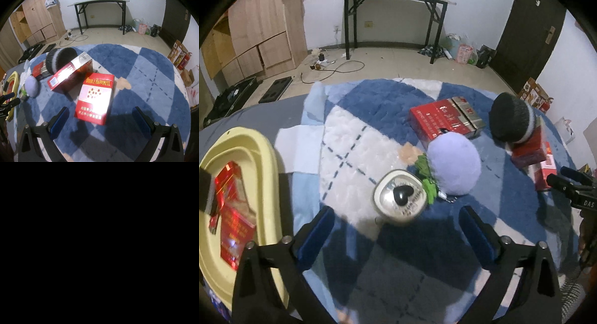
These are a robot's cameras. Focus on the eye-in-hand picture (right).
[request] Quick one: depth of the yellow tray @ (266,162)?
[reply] The yellow tray @ (266,162) sits about 11.4 centimetres away.
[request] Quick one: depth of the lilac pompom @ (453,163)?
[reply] The lilac pompom @ (453,163) sits about 12.4 centimetres away.
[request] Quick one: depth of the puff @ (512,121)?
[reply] The puff @ (512,121) sits about 14.3 centimetres away.
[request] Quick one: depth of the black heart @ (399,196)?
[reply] The black heart @ (399,196) sits about 11.5 centimetres away.
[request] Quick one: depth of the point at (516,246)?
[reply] The point at (516,246) sits about 5.5 centimetres away.
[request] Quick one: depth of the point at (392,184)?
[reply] The point at (392,184) sits about 11.9 centimetres away.
